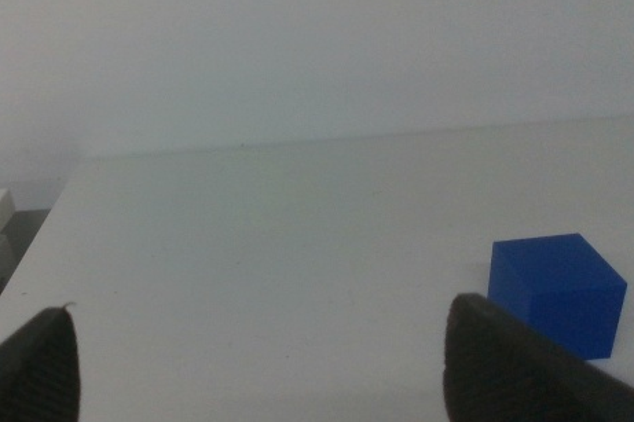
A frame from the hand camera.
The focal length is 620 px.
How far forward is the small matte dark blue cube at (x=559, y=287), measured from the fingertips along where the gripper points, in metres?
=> 0.176 m
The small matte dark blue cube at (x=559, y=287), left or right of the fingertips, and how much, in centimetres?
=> right 15.8 cm
